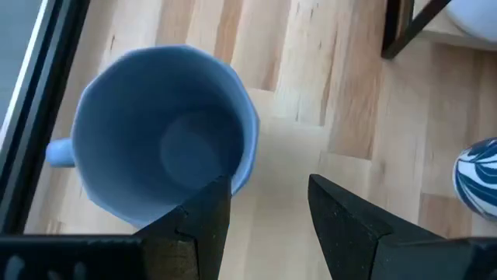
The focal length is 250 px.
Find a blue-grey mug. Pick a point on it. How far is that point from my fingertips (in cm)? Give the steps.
Where the fingertips would meet: pixel (273, 186), depth ≈ 11.0 cm
Blue-grey mug: pixel (163, 140), depth ≈ 19.9 cm
Ahead = object depth - fingertip depth = 19.9 - 11.0 = 8.9 cm
Right of the fingertips ≈ -7.9 cm
Down from the fingertips ≈ -2.1 cm
Straight-line distance = sqrt(ahead^2 + right^2 + down^2) = sqrt(8.9^2 + (-7.9)^2 + (-2.1)^2) = 12.1 cm
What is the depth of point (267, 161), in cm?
21.0
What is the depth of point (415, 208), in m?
0.20
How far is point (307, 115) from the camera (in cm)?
21.5
